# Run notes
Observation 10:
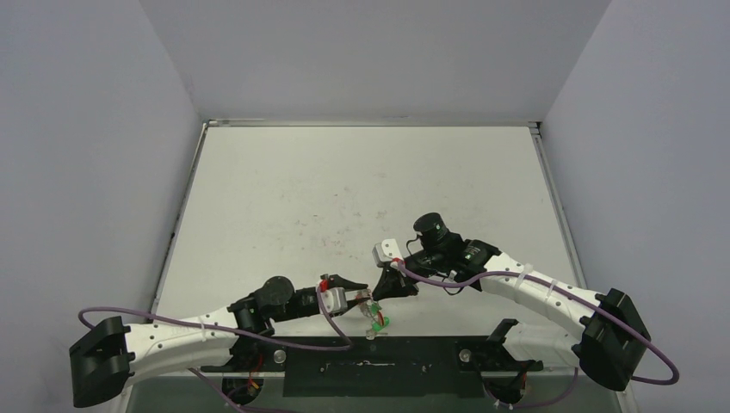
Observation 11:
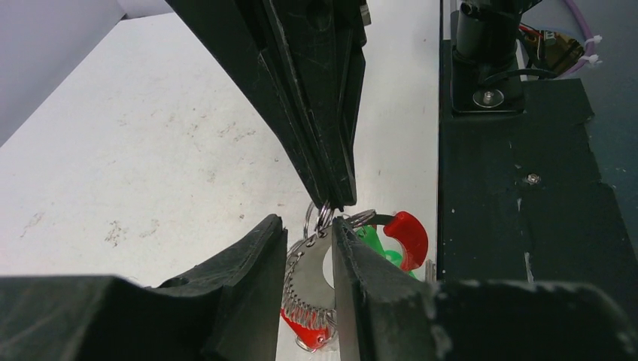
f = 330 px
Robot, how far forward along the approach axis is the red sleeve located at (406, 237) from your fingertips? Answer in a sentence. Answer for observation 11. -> The axial distance from the jaws to the red sleeve located at (406, 237) is 1.4 centimetres.
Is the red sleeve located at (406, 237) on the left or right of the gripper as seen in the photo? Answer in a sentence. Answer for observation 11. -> The red sleeve located at (406, 237) is positioned to the gripper's right.
